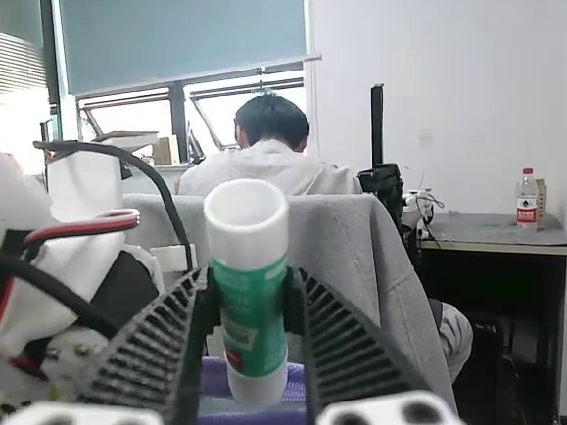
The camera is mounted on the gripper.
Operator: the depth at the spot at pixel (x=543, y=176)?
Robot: Around 1561 mm.
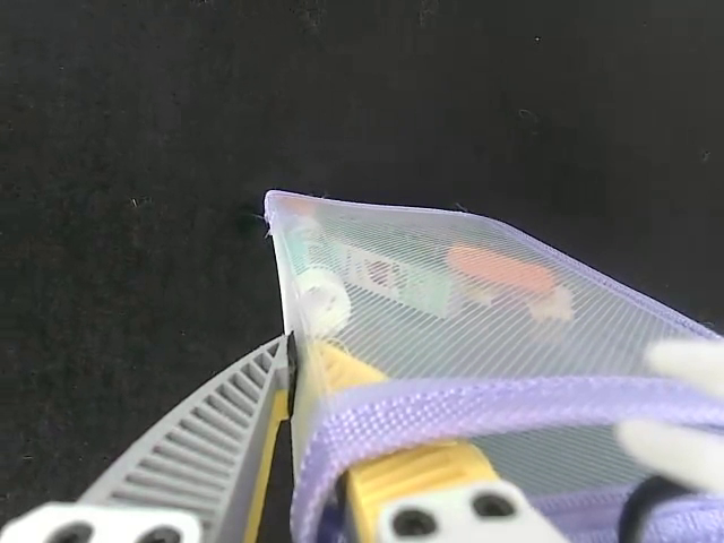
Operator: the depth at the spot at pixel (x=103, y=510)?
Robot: Around 72 mm.
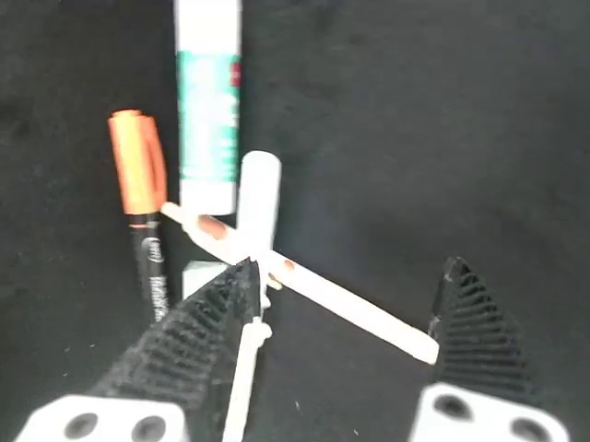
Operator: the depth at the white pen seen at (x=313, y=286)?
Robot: Around 185 mm.
